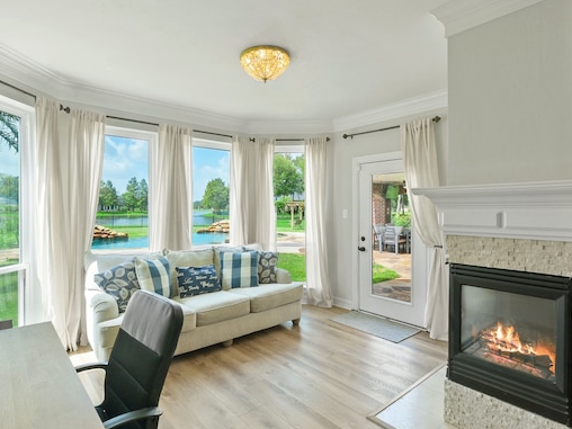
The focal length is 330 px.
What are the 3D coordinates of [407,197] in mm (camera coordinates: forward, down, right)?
(4070, -198, 1435)

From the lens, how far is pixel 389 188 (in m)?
4.26

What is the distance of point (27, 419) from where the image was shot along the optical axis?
96cm

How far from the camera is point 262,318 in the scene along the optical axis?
363cm

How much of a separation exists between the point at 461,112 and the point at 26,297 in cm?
390

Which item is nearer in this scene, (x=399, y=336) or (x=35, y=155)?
(x=35, y=155)

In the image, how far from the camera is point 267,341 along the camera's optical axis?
3.51 metres

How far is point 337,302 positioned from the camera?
4.80 meters

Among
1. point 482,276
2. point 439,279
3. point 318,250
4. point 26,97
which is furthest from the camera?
point 318,250

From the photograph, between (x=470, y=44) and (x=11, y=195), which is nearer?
(x=470, y=44)

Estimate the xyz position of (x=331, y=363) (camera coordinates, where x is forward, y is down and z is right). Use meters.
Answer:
(3.04, 1.36, 0.41)

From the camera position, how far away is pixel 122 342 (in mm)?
1464

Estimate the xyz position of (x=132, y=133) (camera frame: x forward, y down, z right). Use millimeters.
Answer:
(3843, -956, -1823)

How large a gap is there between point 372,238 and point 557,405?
2.73 m

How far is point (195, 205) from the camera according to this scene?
14.4ft

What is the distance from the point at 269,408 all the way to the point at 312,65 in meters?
2.76

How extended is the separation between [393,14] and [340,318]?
10.9 ft

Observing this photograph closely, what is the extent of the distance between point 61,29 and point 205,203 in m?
2.54

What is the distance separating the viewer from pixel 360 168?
14.9 ft

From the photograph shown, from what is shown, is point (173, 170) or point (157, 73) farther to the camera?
point (173, 170)

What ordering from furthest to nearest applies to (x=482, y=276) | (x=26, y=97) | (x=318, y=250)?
(x=318, y=250), (x=26, y=97), (x=482, y=276)

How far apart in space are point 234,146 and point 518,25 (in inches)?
131

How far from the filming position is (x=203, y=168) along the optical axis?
450cm
